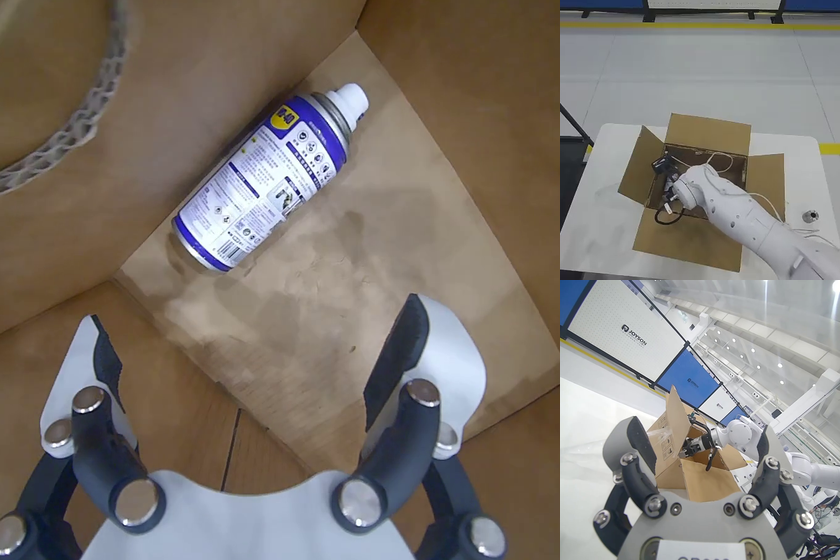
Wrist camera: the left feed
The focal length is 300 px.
How wide should I open the fingers to get around the blue-and-white spray can at [264, 179]? [cm] Answer: 4.8cm.
What does the blue-and-white spray can at [264, 179] measure lengthwise? [cm] Answer: 12.6cm.
